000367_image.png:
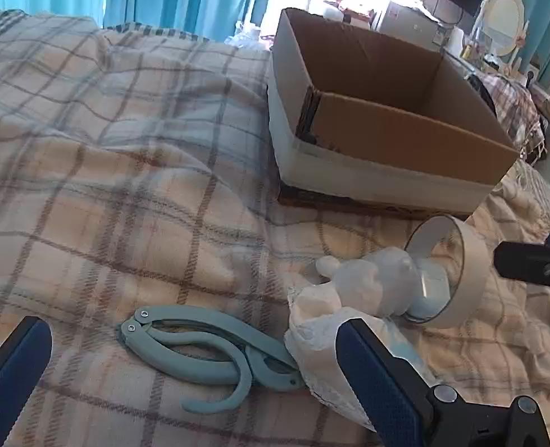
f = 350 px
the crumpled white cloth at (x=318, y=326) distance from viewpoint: 0.166 meters.
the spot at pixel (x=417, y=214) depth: 0.315 meters.
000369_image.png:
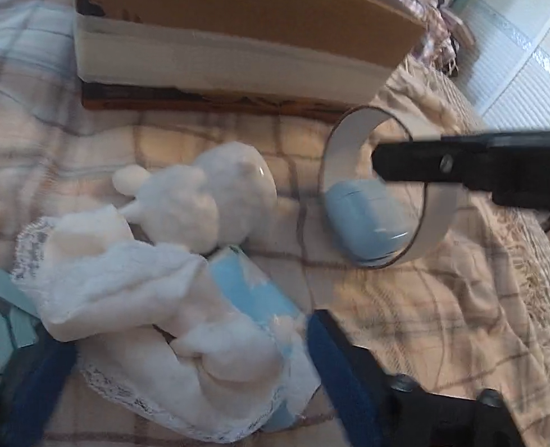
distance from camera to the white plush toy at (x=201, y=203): 0.146 meters.
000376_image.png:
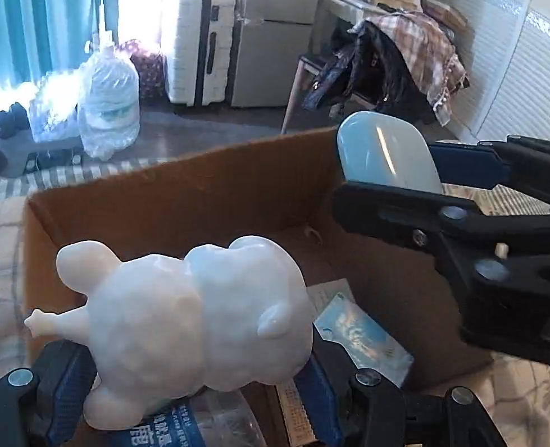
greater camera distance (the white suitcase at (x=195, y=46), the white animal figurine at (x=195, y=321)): The white suitcase.
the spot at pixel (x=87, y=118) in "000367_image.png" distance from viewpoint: 0.284 meters.
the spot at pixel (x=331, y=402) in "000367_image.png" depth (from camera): 0.160 meters.
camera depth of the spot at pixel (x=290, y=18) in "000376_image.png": 1.527 meters.
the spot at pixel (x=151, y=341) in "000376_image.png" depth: 0.077 meters.
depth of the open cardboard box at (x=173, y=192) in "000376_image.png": 0.213 meters.
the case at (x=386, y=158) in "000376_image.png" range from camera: 0.126 meters.
